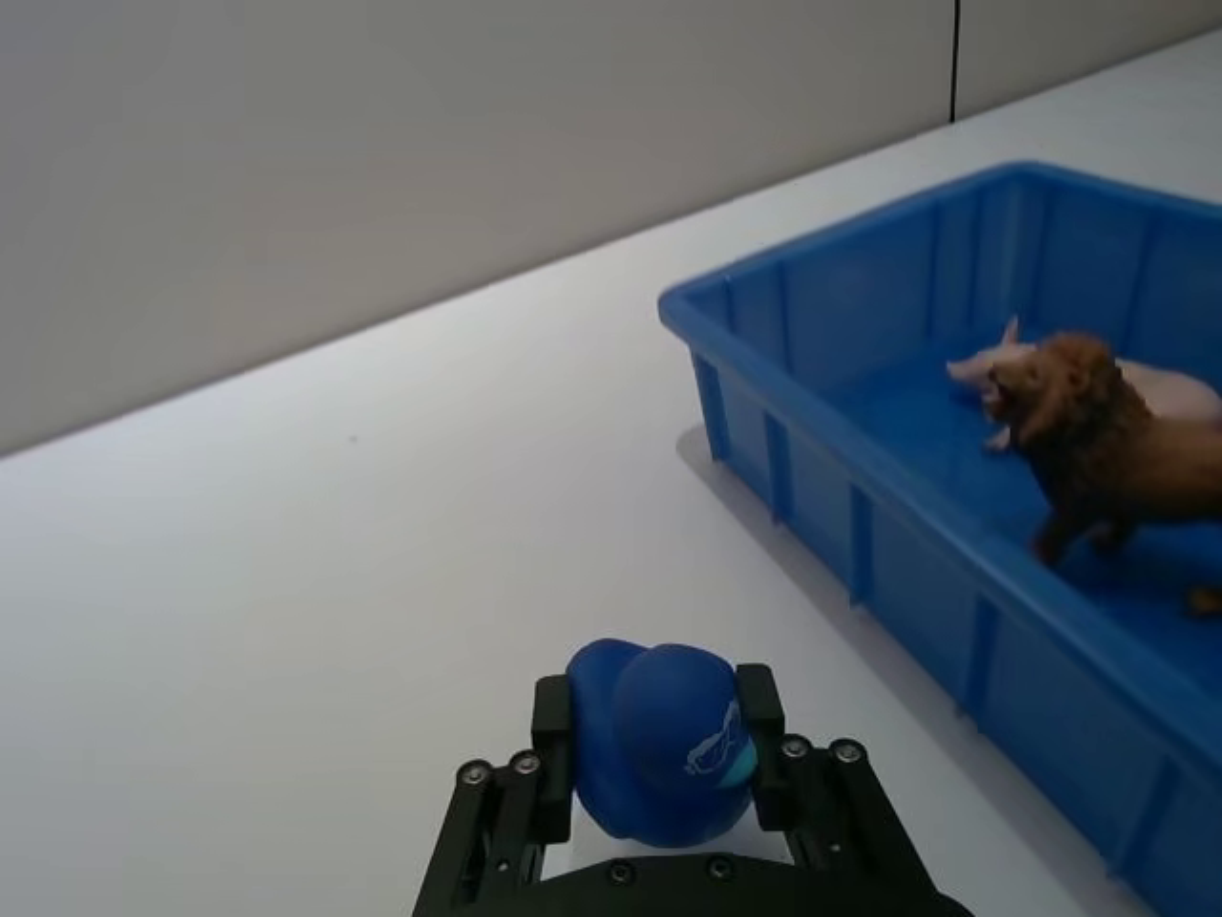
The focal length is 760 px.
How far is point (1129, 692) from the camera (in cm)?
12.7
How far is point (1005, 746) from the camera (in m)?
0.190
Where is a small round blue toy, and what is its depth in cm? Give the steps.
Pixel: (663, 744)
Edges: (576, 748), (748, 736)
Apparent size = √((748 − 576)² + (748 − 736)²) = 172 px
Actual size ≈ 3.7 cm
Distance = focal length × actual size ÷ apparent size = 760 × 3.7 ÷ 172 = 16.3 cm
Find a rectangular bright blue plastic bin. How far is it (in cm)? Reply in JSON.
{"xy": [821, 339], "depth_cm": 31.0}
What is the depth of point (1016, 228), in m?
0.317
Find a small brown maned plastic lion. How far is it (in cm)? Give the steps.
Pixel: (1117, 469)
Edges: (1079, 334), (1135, 527)
Apparent size = √((1135 − 1079)² + (527 − 334)²) = 201 px
Actual size ≈ 5.5 cm
Distance = focal length × actual size ÷ apparent size = 760 × 5.5 ÷ 201 = 20.8 cm
